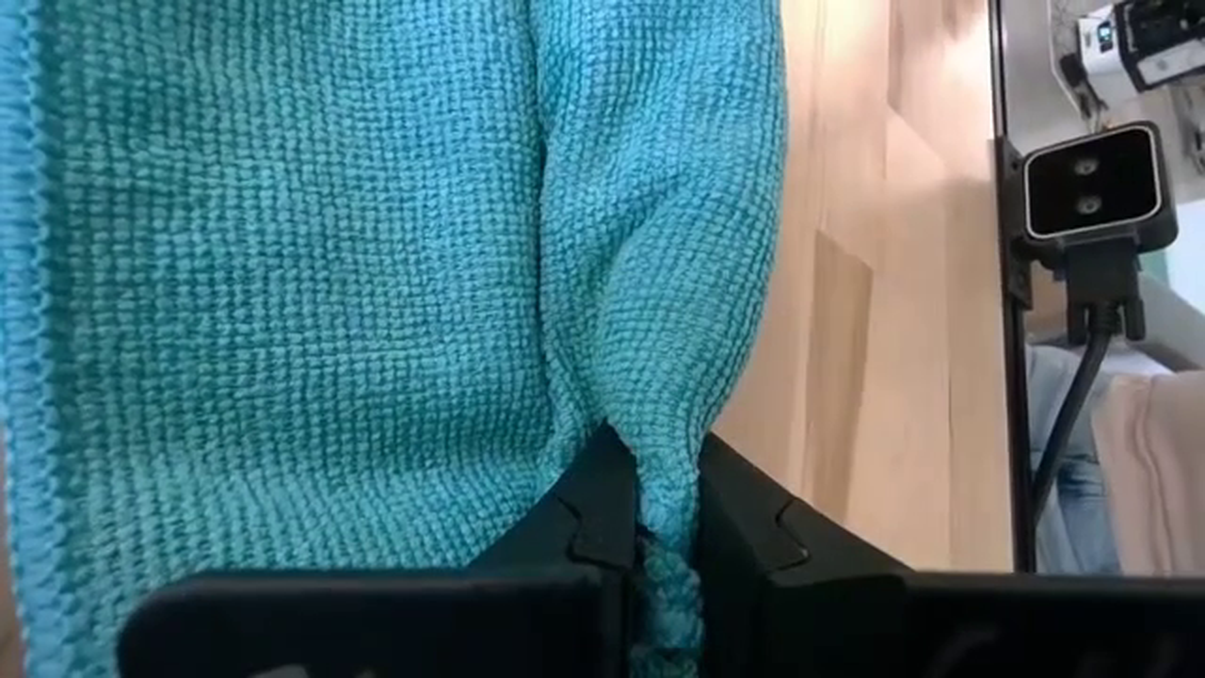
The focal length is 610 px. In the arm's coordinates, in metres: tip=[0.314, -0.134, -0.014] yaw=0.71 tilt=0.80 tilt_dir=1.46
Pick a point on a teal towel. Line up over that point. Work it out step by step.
Teal towel: pixel (663, 494)
Going straight down, the gripper lands at: (598, 450)
Error right in the image ≈ -0.017 m, after correcting for the viewing angle (in raw pixels, the point is right of the landing spot)
Error up in the image ≈ -0.005 m
Image right, in the arm's axes = (cos(yaw), sin(yaw)) = (cos(0.71), sin(0.71)) = (0.758, 0.652)
Image up, in the arm's axes = (-sin(yaw), cos(yaw)) = (-0.652, 0.758)
Move = error right · image right + error up · image up = -0.017 · (0.758, 0.652) + (-0.005) · (-0.652, 0.758) = (-0.010, -0.015) m
New position = tip + move = (0.314, -0.134) + (-0.010, -0.015) = (0.304, -0.149) m
Length of the move = √((-0.010)² + (-0.015)²) = 0.018 m
Lined up to begin with (within 0.02 m)? 0.018 < 0.02, so yes
